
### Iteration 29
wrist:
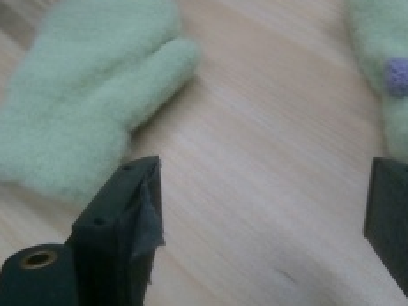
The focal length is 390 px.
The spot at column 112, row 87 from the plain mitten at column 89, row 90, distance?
9 mm
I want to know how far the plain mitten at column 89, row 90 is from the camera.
163 mm

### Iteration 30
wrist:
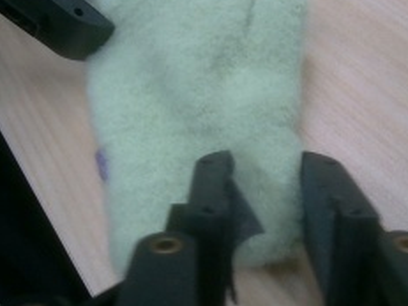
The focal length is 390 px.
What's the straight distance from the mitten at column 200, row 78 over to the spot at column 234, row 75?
9 mm
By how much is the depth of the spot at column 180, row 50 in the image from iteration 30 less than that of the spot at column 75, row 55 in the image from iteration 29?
69 mm

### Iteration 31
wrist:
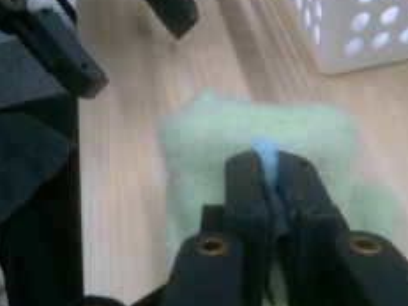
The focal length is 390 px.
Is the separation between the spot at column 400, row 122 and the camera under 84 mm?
no
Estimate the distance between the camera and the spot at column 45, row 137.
309 mm
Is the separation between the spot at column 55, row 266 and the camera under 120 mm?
no

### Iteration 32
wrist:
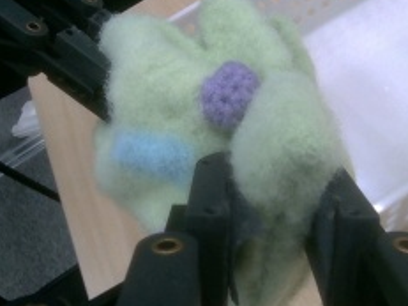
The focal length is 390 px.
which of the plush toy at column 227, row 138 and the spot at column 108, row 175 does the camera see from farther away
the spot at column 108, row 175
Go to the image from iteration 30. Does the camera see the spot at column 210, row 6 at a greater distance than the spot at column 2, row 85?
no
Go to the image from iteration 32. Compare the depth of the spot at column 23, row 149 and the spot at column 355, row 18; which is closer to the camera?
the spot at column 355, row 18
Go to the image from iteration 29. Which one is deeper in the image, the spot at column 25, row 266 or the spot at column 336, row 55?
the spot at column 336, row 55
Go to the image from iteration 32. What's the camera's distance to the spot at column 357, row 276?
71 mm
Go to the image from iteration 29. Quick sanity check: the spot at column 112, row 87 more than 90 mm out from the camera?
yes
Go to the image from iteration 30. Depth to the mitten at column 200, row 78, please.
99 mm
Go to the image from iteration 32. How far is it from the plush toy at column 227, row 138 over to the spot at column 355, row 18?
305 mm
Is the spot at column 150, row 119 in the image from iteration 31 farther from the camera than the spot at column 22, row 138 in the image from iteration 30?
yes
